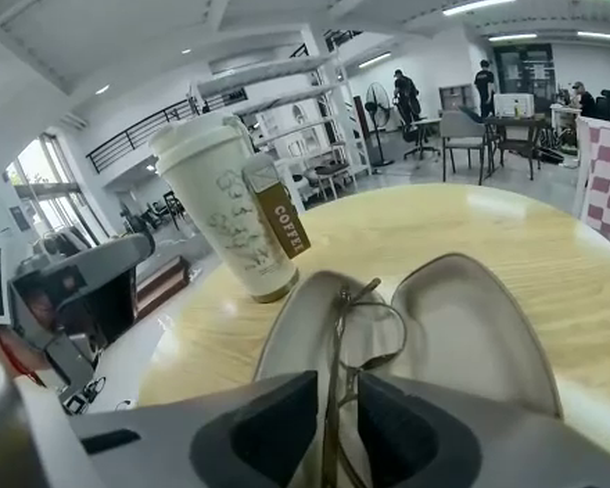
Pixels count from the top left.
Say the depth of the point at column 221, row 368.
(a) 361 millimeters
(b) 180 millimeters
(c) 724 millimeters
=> b
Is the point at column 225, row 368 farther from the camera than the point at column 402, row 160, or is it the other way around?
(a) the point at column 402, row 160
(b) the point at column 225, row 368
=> a
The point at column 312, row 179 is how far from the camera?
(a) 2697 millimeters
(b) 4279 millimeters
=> a
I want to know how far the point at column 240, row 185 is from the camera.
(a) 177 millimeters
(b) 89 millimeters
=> a
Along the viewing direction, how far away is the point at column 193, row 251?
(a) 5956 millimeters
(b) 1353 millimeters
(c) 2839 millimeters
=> c
